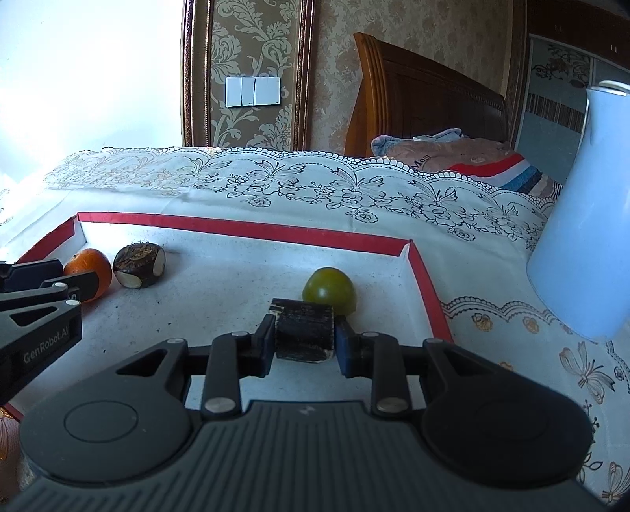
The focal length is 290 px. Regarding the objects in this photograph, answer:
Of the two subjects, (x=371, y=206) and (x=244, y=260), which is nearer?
(x=244, y=260)

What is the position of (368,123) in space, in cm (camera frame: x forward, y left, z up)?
(99.6, -22.8, 47.0)

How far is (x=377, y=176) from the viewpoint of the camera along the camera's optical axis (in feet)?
1.418

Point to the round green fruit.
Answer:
(330, 290)

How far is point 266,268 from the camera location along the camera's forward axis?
22.8 cm

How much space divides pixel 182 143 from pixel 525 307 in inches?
32.08

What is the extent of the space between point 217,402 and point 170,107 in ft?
2.663

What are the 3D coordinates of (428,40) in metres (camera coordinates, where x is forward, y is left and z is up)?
(1.091, -0.610, 1.047)

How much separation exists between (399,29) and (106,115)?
1186mm

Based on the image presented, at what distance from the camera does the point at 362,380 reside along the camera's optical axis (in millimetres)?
152

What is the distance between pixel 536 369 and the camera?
0.150 meters

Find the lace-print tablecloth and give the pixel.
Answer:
(276, 185)

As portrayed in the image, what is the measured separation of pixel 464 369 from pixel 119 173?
20.52 inches

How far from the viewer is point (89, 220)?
0.739ft

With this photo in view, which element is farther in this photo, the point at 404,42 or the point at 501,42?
the point at 501,42

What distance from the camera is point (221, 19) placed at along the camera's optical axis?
1.915 feet

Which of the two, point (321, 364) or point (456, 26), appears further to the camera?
point (456, 26)

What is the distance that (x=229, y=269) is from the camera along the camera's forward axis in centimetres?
22.4

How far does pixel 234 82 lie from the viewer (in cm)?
70.8
